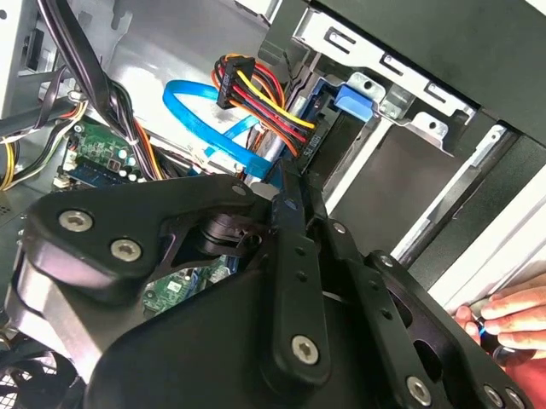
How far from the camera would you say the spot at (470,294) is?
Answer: 39.9cm.
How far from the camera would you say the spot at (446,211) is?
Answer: 15.9cm.
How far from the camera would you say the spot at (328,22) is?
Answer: 12.7cm.
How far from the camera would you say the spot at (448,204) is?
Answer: 15.8cm.
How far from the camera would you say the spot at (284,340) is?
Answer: 6.4cm.
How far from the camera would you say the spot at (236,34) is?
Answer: 28.2cm.
